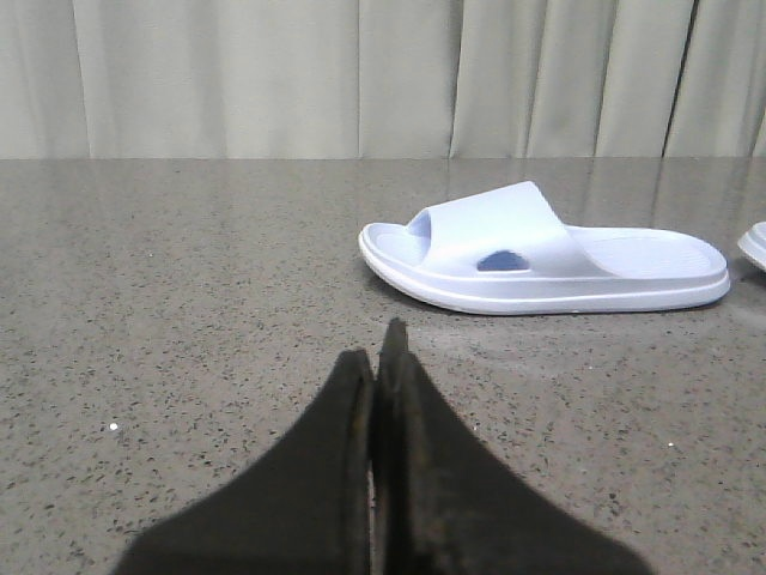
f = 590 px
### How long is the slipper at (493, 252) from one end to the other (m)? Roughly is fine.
0.23m.

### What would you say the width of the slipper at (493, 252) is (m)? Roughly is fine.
0.07m.

